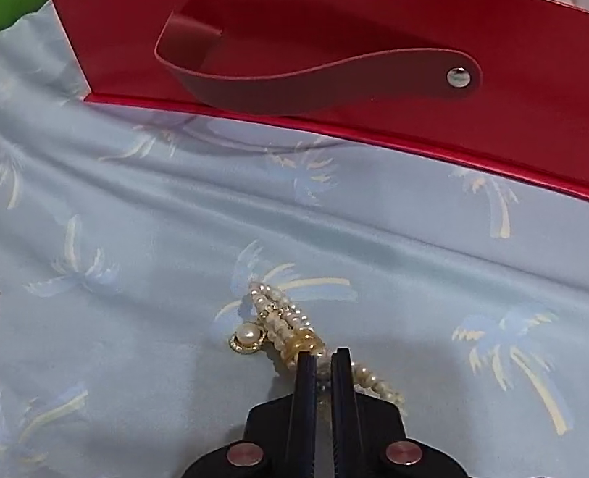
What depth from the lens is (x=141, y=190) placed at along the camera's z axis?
20.0 centimetres

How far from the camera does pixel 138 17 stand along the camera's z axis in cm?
20.1

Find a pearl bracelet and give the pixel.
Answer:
(283, 324)

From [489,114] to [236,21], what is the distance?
0.393 ft

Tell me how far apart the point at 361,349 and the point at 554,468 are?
7.8 centimetres

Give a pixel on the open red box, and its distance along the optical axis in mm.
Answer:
(366, 59), 166 mm

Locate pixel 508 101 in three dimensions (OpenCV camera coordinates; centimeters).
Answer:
(9.0, -5.9, 16.9)

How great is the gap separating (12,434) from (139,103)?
0.195m

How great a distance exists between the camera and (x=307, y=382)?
103mm

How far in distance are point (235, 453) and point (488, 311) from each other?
113 millimetres

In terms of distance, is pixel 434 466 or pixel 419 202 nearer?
pixel 434 466

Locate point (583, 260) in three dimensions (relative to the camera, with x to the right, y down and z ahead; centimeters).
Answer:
(12.4, 0.8, 16.5)

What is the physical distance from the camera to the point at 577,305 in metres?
0.150

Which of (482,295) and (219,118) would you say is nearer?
(482,295)

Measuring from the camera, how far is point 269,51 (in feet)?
0.635

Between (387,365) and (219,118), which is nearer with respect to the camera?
(387,365)

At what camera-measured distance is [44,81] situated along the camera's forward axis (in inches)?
11.44

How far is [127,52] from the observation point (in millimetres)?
225

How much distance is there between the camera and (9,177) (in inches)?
8.56
